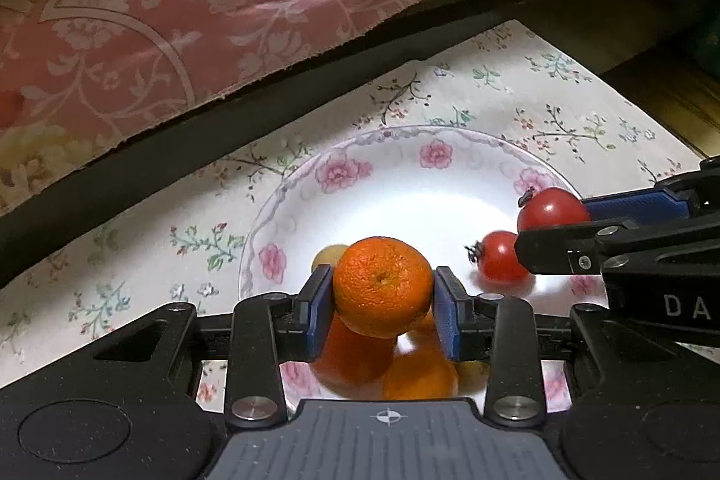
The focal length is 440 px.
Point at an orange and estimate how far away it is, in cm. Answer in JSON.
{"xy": [381, 277], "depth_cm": 13.0}
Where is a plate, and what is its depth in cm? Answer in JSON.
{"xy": [433, 189], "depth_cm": 25.4}
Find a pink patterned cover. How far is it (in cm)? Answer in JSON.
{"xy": [186, 6], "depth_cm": 21.5}
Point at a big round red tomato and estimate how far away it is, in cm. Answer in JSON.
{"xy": [549, 208], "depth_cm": 15.9}
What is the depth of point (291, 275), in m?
0.216
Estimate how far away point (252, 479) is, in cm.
4.6
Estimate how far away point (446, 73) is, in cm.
31.6
